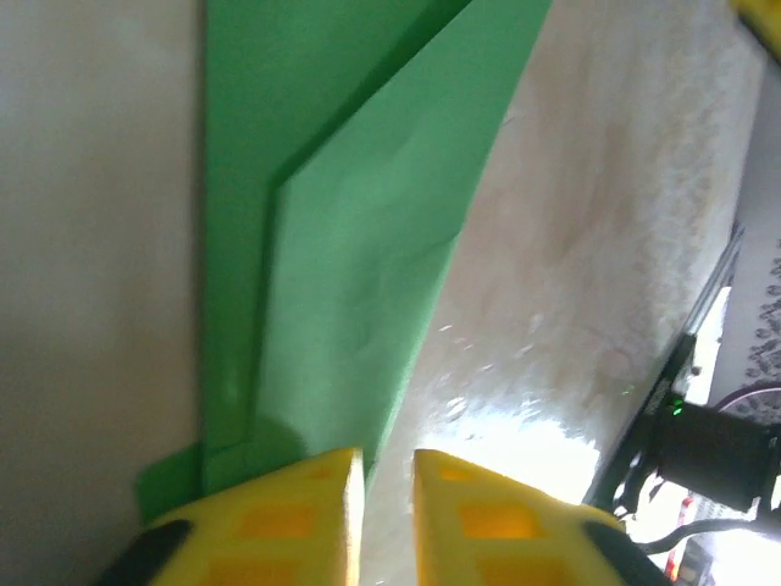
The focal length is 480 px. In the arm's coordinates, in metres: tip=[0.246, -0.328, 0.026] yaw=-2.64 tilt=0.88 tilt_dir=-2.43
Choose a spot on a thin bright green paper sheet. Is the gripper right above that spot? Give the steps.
Thin bright green paper sheet: pixel (354, 116)
Spot straight below the gripper: (354, 455)
Offset right in the picture ≈ 0.001 m
Offset up in the picture ≈ 0.067 m
Picture right, in the arm's axes = (cos(yaw), sin(yaw)) = (cos(-2.64), sin(-2.64)) = (-0.877, -0.481)
Picture up, in the arm's axes = (-sin(yaw), cos(yaw)) = (0.481, -0.877)
Move = offset right × picture right + offset up × picture up = 0.001 × (-0.877, -0.481) + 0.067 × (0.481, -0.877) = (0.031, -0.059) m
Goal = tip + move = (0.246, -0.328) + (0.031, -0.059) = (0.277, -0.387) m
Length of the move = √(0.031² + (-0.059)²) = 0.067 m
Lined up (within 0.02 m)? 0.067 ≥ 0.02, so no
